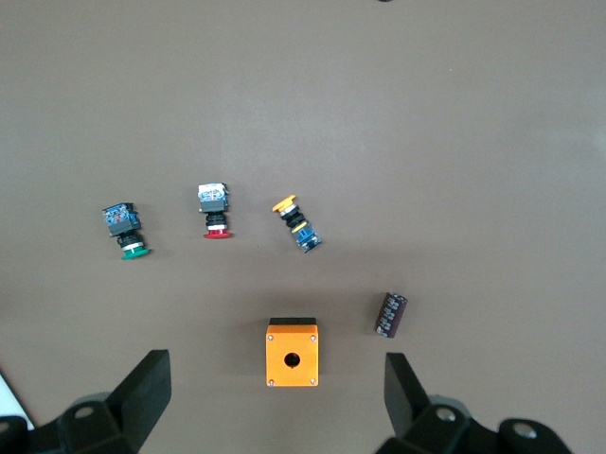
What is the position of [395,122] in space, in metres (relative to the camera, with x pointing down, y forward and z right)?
(-0.154, 0.531, 0.131)

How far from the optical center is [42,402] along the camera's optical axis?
0.576 meters

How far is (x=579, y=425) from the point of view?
59.2cm

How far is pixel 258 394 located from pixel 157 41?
55.0 cm

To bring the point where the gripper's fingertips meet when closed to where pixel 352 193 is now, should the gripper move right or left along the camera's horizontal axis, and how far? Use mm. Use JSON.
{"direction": "right", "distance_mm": 81}

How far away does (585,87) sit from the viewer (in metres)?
0.529

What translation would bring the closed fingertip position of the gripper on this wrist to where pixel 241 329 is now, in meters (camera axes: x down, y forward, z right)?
(0.097, 0.403, -0.087)

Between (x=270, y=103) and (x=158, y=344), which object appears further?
(x=158, y=344)

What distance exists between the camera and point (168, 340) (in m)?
0.567

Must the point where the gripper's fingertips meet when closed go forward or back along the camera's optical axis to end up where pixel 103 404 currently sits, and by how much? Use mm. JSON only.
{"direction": "back", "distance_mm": 54}

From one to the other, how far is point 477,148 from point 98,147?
21.85 inches

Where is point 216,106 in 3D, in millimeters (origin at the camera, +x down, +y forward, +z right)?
(-176, 525, -128)

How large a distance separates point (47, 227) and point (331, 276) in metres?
0.432

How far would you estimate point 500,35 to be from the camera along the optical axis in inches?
20.41

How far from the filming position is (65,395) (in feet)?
1.887

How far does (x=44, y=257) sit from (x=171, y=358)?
246mm

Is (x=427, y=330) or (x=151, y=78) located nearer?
(x=151, y=78)

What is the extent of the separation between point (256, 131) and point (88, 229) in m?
0.290

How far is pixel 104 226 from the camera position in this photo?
54.4cm

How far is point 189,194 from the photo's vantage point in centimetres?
54.0

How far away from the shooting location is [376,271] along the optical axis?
55.8 centimetres

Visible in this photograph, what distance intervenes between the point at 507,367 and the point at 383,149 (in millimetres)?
399

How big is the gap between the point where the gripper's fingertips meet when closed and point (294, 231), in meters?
0.355

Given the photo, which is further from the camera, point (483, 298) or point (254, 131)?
point (483, 298)

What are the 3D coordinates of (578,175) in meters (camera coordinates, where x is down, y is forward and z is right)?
(-0.080, 0.544, 0.409)
